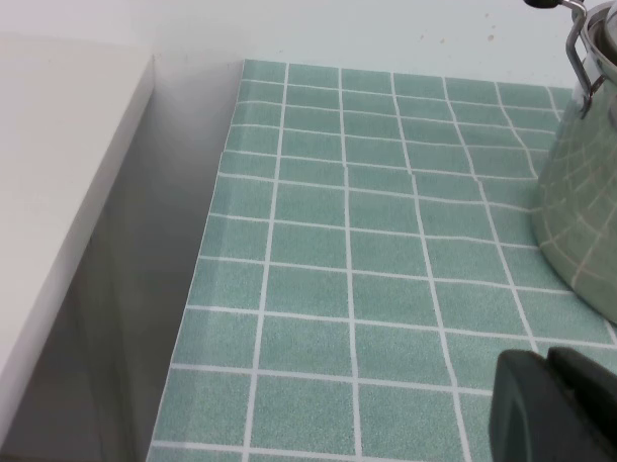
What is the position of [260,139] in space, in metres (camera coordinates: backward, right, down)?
(-0.461, -0.036, -0.070)

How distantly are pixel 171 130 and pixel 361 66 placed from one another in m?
0.193

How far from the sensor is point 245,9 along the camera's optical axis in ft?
1.752

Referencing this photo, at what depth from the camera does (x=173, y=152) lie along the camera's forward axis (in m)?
0.613

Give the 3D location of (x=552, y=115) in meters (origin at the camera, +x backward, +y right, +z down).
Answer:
(-0.552, 0.218, -0.103)

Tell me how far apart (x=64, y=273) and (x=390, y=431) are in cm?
19.5

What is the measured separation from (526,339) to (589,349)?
33mm

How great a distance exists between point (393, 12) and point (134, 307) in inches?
17.65

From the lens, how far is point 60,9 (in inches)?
20.73

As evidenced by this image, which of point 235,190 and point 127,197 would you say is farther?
point 127,197

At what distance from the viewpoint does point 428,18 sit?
0.551 meters

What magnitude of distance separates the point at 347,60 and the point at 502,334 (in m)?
0.330

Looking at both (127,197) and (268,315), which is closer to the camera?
(268,315)

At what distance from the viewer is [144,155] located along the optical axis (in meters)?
0.613

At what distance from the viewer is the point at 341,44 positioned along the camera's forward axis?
22.08 inches

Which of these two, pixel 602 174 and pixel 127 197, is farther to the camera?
pixel 127 197

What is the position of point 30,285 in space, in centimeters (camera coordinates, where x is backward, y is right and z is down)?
(-31.0, -14.1, 2.8)

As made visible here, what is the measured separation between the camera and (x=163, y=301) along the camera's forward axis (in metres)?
0.735

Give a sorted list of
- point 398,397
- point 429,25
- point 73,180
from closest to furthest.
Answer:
point 398,397 < point 73,180 < point 429,25

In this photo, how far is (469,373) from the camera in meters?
0.305

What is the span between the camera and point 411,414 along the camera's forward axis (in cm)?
28.2

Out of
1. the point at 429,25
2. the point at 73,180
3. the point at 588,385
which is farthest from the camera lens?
the point at 429,25

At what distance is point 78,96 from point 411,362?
325 mm
